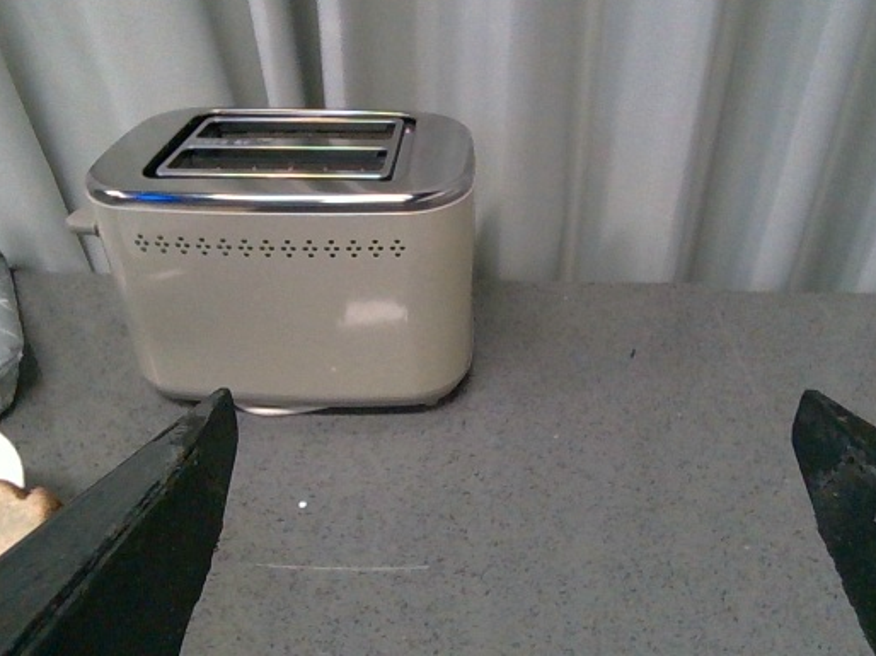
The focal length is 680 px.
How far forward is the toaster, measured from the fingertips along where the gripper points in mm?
approximately 289 millimetres

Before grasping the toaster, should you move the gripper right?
no

